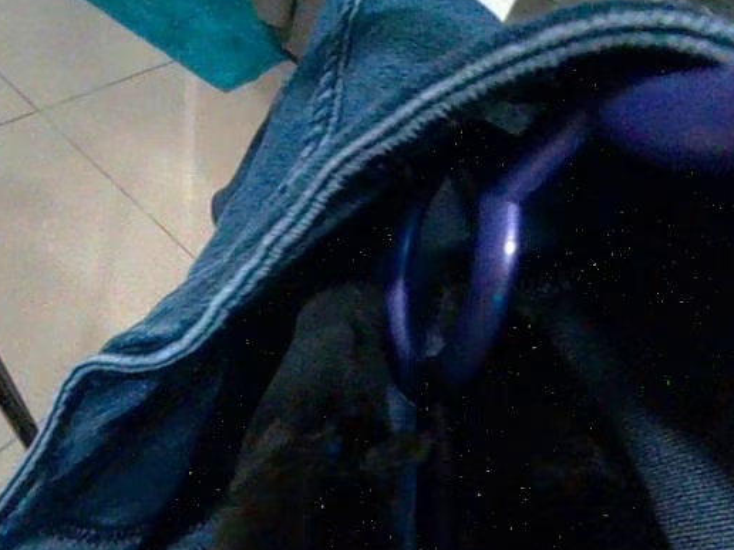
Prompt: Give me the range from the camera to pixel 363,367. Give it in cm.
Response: 6.6 centimeters

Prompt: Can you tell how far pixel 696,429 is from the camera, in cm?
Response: 7.8 centimeters

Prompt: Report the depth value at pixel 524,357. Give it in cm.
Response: 6.9 centimeters

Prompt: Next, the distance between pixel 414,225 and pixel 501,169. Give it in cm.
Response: 1.6 centimeters

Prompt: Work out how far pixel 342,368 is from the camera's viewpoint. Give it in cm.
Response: 6.5 centimeters

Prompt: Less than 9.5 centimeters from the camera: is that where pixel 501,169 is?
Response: yep

